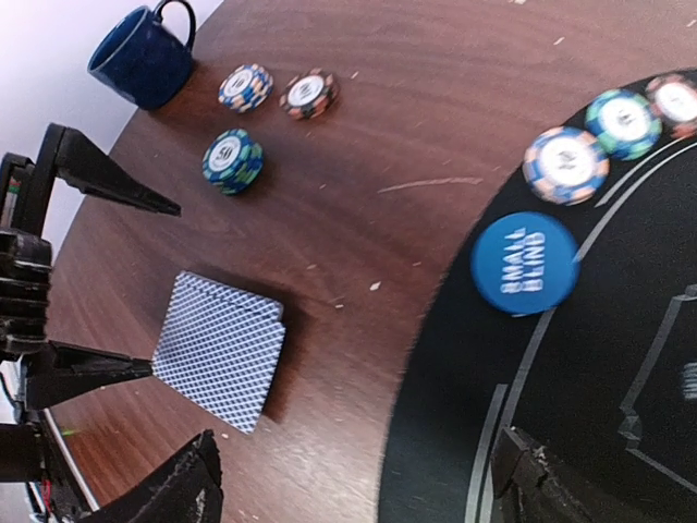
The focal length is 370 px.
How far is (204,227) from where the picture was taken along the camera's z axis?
0.25 meters

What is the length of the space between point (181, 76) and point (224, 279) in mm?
239

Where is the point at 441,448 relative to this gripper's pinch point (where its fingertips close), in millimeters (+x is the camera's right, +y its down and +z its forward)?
(38, 32, 58)

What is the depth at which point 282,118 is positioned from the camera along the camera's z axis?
0.827 ft

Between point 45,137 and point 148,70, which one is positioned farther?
point 148,70

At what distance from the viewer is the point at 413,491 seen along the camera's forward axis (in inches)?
5.80

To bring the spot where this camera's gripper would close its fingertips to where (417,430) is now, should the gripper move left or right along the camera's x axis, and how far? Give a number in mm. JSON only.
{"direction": "right", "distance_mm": 28}

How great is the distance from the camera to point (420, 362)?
0.17m

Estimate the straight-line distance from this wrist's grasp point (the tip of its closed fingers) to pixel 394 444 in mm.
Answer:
75

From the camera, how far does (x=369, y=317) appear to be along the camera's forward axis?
0.603 ft

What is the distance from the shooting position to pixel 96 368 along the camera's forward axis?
0.15m

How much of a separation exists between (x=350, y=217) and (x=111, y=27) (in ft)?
1.35

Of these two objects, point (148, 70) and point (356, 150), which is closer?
point (356, 150)

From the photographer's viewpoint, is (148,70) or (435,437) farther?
(148,70)

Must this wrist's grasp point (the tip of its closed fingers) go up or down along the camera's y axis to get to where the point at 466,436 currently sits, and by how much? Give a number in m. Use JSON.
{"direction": "down", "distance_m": 0.025}

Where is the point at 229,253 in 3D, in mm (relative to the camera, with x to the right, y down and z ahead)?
(-81, -3, 232)

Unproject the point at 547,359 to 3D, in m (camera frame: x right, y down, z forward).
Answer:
(0.085, 0.044, 0.144)

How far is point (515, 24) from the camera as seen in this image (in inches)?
8.04

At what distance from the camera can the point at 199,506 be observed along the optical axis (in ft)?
0.25

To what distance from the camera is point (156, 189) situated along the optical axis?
28.7 centimetres

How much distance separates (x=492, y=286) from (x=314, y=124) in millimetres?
157

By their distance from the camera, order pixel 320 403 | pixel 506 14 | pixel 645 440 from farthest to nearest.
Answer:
pixel 506 14
pixel 320 403
pixel 645 440

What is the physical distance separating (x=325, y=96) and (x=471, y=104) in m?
0.10

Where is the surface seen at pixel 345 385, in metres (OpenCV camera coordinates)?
(-0.004, 0.063, 0.178)

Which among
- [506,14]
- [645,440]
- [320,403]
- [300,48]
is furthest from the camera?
[300,48]

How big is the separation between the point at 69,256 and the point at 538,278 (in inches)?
17.20

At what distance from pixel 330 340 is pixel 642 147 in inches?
7.54
